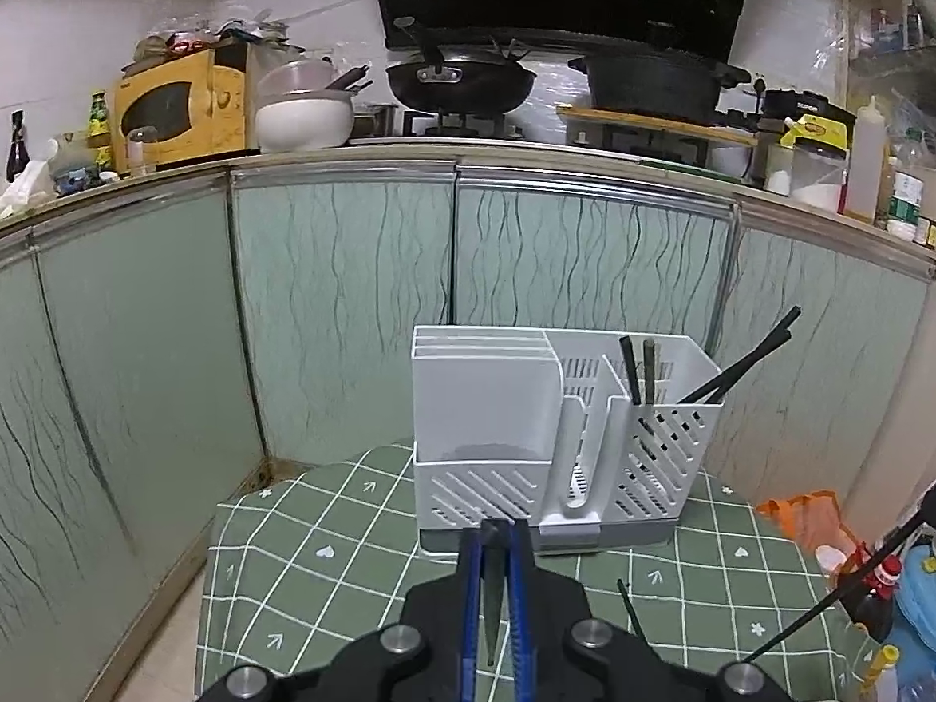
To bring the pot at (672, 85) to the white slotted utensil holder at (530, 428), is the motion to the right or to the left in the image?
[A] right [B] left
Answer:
[B] left
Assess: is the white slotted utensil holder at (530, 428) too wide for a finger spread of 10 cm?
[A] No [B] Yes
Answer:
[B] Yes
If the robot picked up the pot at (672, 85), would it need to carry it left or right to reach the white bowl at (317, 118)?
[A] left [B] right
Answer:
[A] left
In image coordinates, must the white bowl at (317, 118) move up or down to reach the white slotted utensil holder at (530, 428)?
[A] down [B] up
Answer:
[A] down
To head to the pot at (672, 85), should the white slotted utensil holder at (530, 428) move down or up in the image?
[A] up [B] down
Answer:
[A] up
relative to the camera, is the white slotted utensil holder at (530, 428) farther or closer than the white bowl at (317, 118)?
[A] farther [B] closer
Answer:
[B] closer
